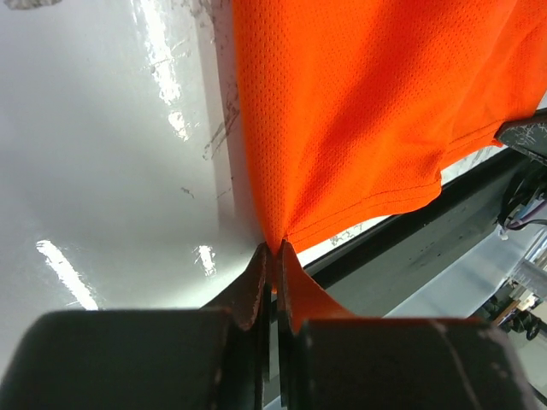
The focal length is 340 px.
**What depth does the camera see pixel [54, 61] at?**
70 mm

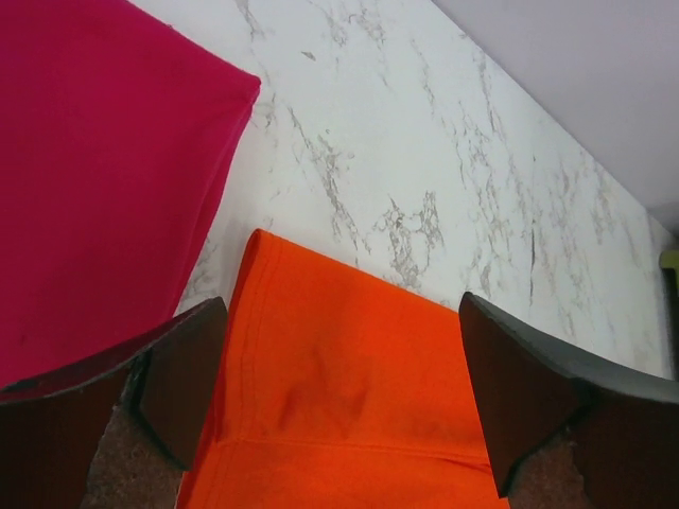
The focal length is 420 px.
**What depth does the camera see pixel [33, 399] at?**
59 mm

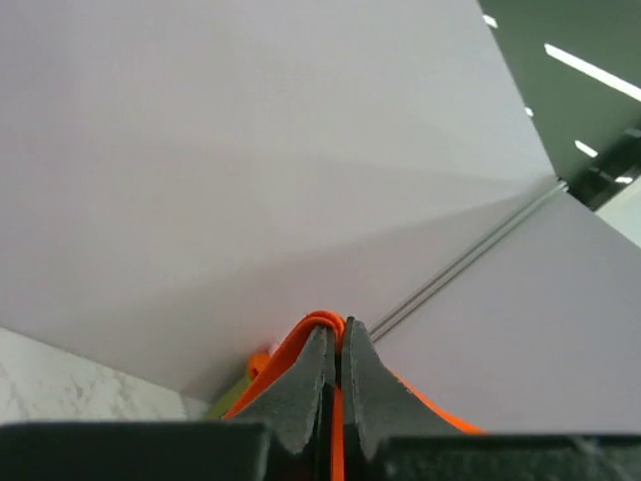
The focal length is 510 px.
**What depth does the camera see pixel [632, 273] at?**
953 mm

